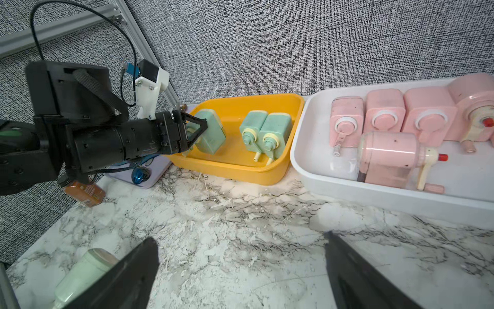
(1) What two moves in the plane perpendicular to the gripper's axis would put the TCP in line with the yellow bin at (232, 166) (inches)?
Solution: 0.7 in left, then 3.6 in down
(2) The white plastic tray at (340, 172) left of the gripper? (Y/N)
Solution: N
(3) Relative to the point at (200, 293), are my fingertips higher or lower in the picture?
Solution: higher
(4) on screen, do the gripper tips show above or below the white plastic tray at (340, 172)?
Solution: below
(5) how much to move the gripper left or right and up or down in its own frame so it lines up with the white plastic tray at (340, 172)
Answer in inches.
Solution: 7.5 in right, then 3.8 in down
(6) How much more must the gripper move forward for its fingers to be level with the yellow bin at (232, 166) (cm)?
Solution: 22.9 cm
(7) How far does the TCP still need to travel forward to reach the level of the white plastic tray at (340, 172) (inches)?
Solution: 8.7 in
